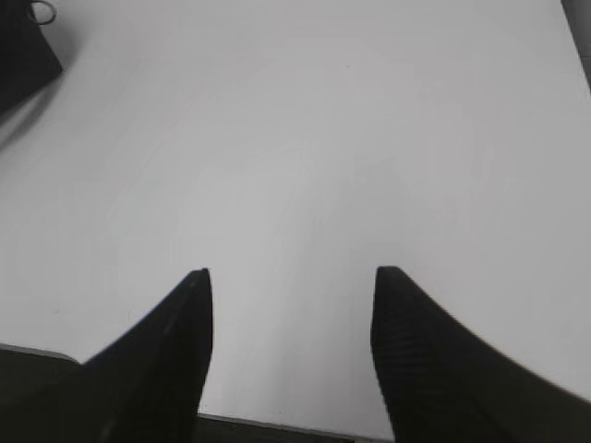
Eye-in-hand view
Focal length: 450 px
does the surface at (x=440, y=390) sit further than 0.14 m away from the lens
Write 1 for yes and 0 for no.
0

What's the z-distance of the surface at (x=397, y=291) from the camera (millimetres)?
Looks like 102 mm.

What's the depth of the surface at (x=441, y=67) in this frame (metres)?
Approximately 0.524 m.

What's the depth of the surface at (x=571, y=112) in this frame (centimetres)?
Around 48.3 cm.

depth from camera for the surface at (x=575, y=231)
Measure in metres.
About 0.397 m from the camera.

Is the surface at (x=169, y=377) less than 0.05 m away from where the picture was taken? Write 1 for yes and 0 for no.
0

